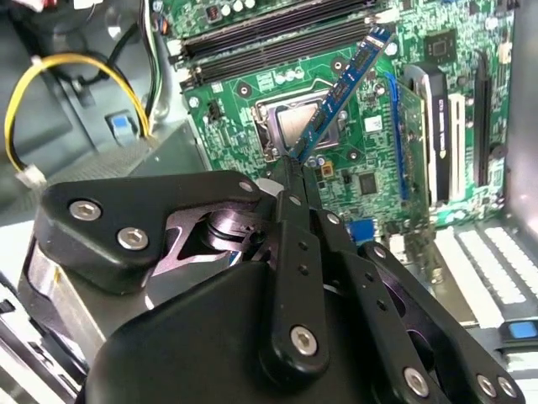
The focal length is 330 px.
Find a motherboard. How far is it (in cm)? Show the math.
Pixel: (408, 163)
Edge pixels: (192, 124), (506, 124)
Size in pixels = 506 − 192 = 314 px
True size ≈ 25.3 cm
Depth = focal length × true size ÷ size in pixels = 330 × 25.3 ÷ 314 = 26.6 cm
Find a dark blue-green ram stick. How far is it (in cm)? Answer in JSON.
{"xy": [371, 48], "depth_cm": 17.3}
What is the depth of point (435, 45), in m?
0.236
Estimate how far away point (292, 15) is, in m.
0.231
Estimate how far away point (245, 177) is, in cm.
12.7
